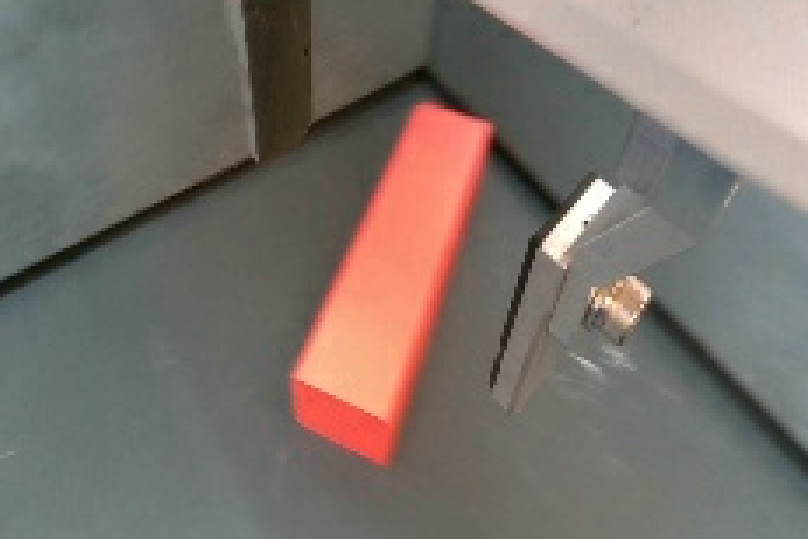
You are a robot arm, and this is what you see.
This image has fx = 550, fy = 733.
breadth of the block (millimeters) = 44
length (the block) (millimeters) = 151
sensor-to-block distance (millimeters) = 213
